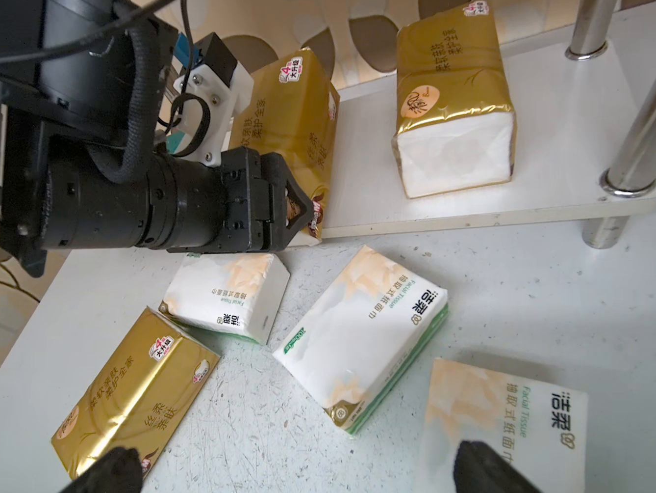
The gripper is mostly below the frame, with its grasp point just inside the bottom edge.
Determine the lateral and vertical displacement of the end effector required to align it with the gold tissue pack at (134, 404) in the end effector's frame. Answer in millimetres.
155 mm left, 159 mm down
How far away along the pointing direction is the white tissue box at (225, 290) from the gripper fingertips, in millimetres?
261 mm
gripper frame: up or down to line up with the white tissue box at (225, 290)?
down
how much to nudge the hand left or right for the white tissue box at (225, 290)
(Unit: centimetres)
7.4 cm left
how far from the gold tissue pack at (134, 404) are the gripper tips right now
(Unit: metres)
0.282 m
